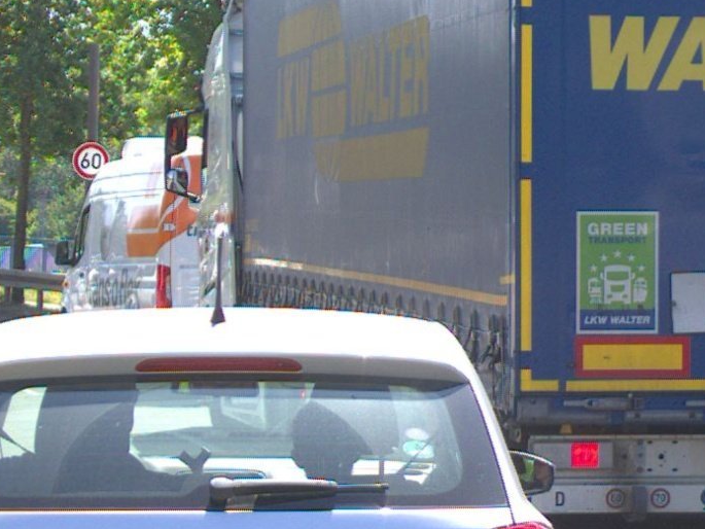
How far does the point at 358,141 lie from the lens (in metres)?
24.5

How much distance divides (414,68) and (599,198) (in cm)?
487

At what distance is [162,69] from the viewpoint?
62007 millimetres

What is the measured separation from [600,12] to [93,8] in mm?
44489

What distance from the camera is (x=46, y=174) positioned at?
64.1 metres

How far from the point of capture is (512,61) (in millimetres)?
17849

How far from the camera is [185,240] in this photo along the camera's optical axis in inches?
1533

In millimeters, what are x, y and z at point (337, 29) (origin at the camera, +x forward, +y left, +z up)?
(25819, 111, 1705)

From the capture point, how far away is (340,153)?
25630mm

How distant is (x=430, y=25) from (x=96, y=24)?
41.5m

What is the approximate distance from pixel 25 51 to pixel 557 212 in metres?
45.5

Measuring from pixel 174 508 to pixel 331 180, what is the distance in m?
17.6

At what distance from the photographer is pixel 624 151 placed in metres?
16.8

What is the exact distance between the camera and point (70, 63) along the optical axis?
6018cm

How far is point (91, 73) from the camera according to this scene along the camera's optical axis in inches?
2369

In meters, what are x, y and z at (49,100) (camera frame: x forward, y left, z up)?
(61.78, 5.30, 2.85)

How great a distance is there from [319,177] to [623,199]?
10209 mm

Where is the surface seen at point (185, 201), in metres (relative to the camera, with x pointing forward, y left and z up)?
(39.40, 1.86, 0.70)
